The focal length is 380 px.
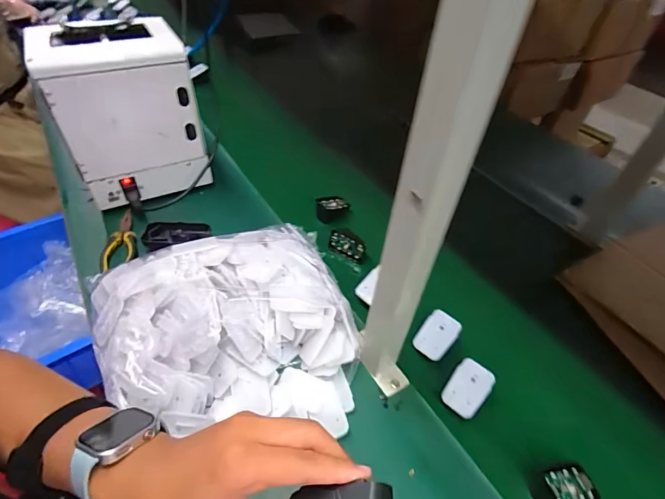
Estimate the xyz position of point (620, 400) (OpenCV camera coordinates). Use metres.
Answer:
(0.464, 0.243, 0.616)

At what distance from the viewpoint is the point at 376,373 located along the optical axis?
527 mm

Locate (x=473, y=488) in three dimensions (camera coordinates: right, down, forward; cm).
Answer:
(16.4, 27.8, 44.4)

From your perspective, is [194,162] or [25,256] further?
[25,256]

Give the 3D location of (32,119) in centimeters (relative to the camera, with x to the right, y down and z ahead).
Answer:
(-101.4, -44.0, 129.3)

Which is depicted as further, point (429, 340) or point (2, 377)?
point (429, 340)

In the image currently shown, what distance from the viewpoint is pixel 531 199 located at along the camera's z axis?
0.82 metres

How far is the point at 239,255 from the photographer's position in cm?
57.2

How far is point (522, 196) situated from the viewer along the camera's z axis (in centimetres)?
82.8

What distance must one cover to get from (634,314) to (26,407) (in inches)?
31.52

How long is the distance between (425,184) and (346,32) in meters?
1.41

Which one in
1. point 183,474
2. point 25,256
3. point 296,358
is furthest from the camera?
point 25,256

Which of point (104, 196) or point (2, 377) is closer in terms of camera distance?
point (2, 377)

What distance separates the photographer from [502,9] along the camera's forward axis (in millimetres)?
222

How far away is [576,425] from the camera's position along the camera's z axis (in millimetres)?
627

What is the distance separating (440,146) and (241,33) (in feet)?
5.20

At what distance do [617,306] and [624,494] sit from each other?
0.28 m

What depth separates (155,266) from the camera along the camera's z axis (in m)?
0.55

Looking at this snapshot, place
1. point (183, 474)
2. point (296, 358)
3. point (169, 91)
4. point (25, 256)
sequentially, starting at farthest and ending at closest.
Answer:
point (25, 256) → point (169, 91) → point (296, 358) → point (183, 474)

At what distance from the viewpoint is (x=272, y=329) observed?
528 millimetres

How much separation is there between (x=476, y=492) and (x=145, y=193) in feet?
2.32

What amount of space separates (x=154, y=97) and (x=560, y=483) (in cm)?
79.3

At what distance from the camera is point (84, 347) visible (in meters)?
0.68
